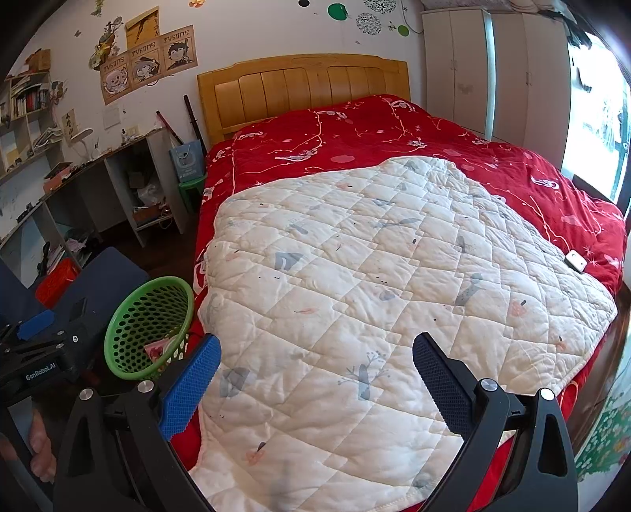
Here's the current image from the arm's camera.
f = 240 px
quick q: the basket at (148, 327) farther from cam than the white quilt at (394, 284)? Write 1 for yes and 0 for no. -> 1
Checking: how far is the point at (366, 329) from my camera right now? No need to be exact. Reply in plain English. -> The photo places the point at (366, 329) at a depth of 27 centimeters.
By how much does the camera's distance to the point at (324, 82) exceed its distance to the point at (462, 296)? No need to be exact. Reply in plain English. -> The depth offset of the point at (324, 82) relative to the point at (462, 296) is 120 centimeters.
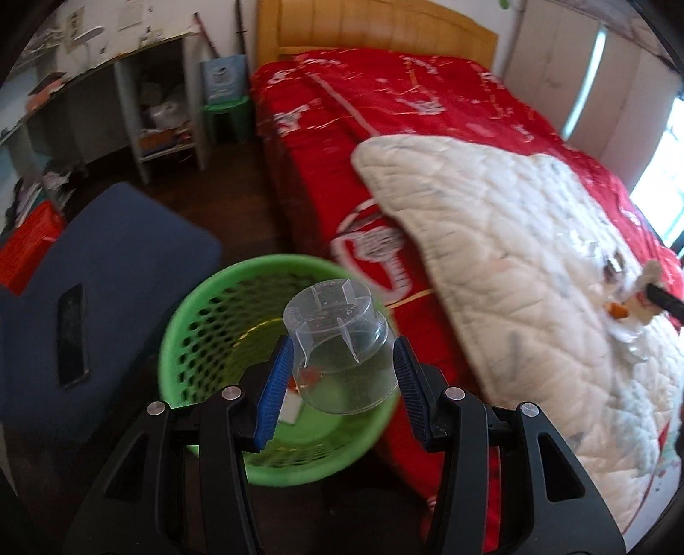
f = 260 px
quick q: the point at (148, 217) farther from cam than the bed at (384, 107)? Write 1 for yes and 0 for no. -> 0
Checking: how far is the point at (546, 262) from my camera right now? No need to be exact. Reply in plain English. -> The photo places the point at (546, 262) at a depth of 26 centimeters.
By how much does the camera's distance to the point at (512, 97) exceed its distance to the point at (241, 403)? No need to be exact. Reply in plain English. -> The depth offset of the point at (512, 97) relative to the point at (241, 403) is 108 centimeters.
